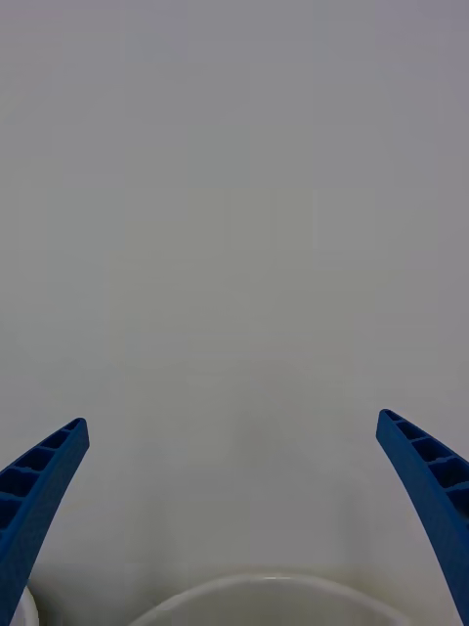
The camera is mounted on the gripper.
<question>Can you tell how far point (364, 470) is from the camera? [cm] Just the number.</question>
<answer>24.2</answer>
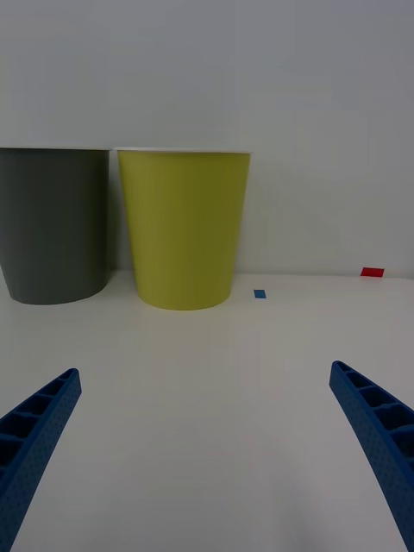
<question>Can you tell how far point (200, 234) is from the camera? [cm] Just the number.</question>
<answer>46.6</answer>
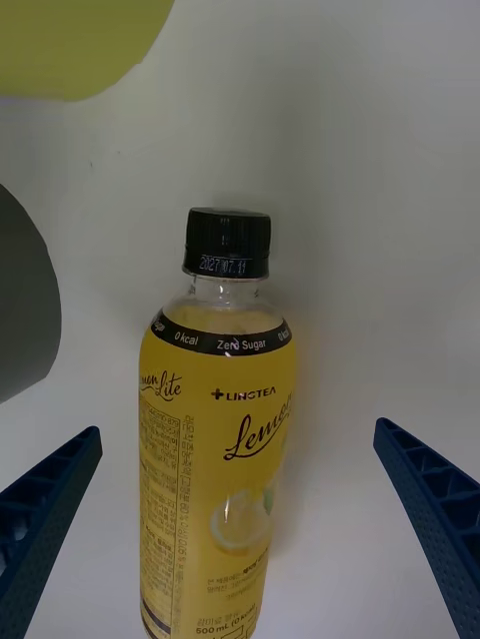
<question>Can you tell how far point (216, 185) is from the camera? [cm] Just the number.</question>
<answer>17.6</answer>
